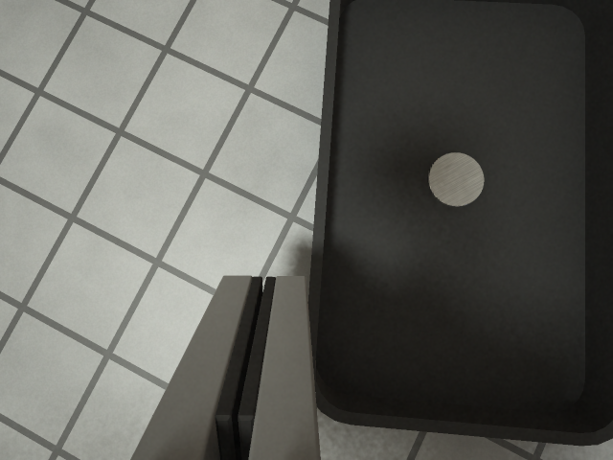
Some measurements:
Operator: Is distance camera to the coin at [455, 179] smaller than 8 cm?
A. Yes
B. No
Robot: B. No
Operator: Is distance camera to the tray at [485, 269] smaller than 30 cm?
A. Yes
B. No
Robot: A. Yes
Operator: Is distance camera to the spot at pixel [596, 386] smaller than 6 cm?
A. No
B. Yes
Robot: A. No
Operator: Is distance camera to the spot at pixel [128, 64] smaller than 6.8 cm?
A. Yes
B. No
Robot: B. No
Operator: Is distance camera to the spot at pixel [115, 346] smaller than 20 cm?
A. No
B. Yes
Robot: B. Yes
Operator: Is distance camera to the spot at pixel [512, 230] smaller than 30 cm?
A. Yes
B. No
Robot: A. Yes
